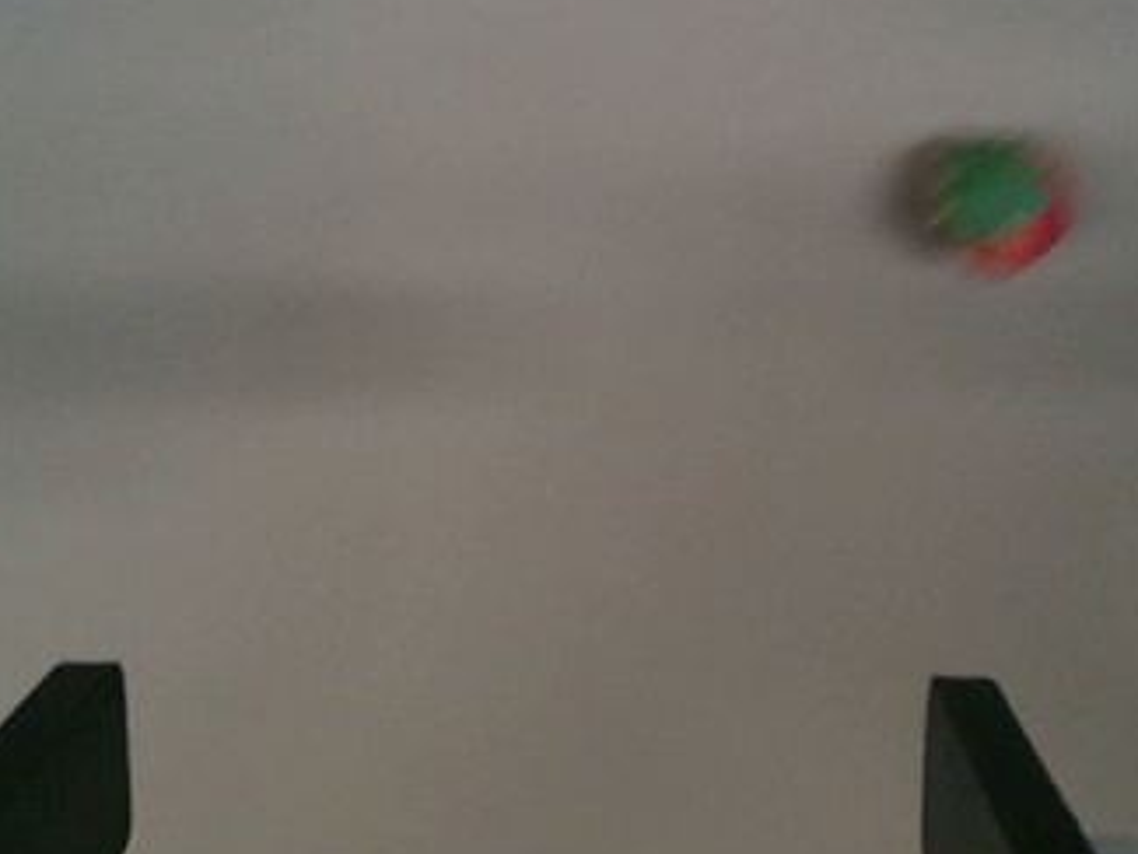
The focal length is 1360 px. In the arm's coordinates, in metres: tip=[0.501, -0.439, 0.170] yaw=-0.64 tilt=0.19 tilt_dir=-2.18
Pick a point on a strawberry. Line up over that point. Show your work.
Strawberry: at (989, 201)
Spot straight below the gripper: (565, 296)
Offset right in the picture ≈ 0.100 m
Offset up in the picture ≈ 0.026 m
Picture right, in the arm's axes = (cos(yaw), sin(yaw)) = (cos(-0.64), sin(-0.64)) = (0.802, -0.597)
Picture up, in the arm's axes = (-sin(yaw), cos(yaw)) = (0.597, 0.802)
Move = offset right × picture right + offset up × picture up = 0.100 × (0.802, -0.597) + 0.026 × (0.597, 0.802) = (0.096, -0.039) m
New position = tip + move = (0.501, -0.439) + (0.096, -0.039) = (0.597, -0.478) m
Distance to move = √(0.096² + (-0.039)²) = 0.104 m
Lined up before the move (within 0.02 m)? 0.104 ≥ 0.02, so no
